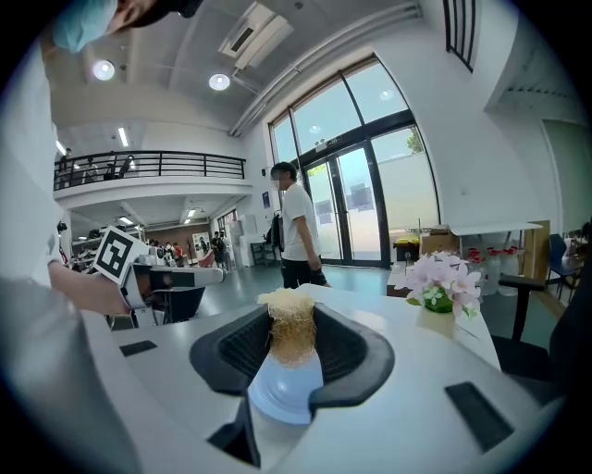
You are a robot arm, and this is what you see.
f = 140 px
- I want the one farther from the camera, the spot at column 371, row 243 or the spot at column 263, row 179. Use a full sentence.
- Out of the spot at column 371, row 243 and the spot at column 263, row 179, the one further from the camera is the spot at column 263, row 179.
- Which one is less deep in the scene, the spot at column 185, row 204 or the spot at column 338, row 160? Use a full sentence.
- Depth-wise, of the spot at column 185, row 204 and the spot at column 338, row 160, the nearer is the spot at column 338, row 160.
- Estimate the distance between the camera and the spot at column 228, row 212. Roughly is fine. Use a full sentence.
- From where the picture was taken, the spot at column 228, row 212 is about 5.6 meters away.
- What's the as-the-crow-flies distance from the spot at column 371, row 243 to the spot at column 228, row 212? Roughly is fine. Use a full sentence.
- Measured point to point, the spot at column 371, row 243 and the spot at column 228, row 212 are 5.4 meters apart.
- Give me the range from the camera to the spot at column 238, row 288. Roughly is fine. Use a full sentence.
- In this image, the depth of the spot at column 238, row 288 is roughly 2.7 meters.
